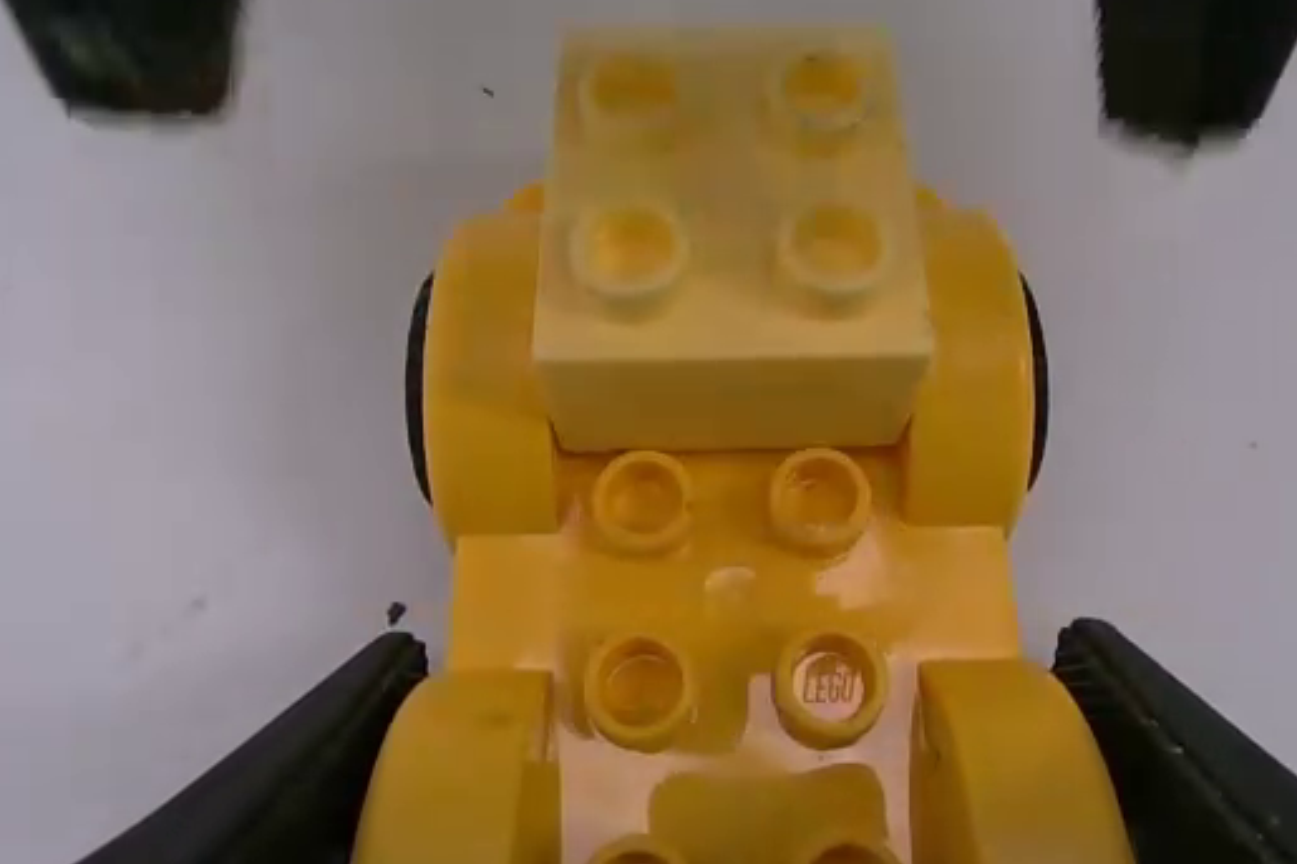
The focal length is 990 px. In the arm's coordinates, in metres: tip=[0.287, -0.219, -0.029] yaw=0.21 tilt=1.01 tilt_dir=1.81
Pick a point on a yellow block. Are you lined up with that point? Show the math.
Yellow block: at (734, 293)
Spot straight below the gripper: (742, 686)
Error right in the picture ≈ 0.001 m
Error up in the picture ≈ 0.024 m
Picture right, in the arm's axes = (cos(yaw), sin(yaw)) = (cos(0.21), sin(0.21)) = (0.978, 0.208)
Picture up, in the arm's axes = (-sin(yaw), cos(yaw)) = (-0.208, 0.978)
Move = error right * picture right + error up * picture up = 0.001 * (0.978, 0.208) + 0.024 * (-0.208, 0.978) = (-0.004, 0.024) m
Goal = tip + move = (0.287, -0.219) + (-0.004, 0.024) = (0.283, -0.195) m
Length of the move = sqrt((-0.004)^2 + 0.024^2) = 0.024 m
Lined up (within 0.02 m)? 0.024 >= 0.02, so no
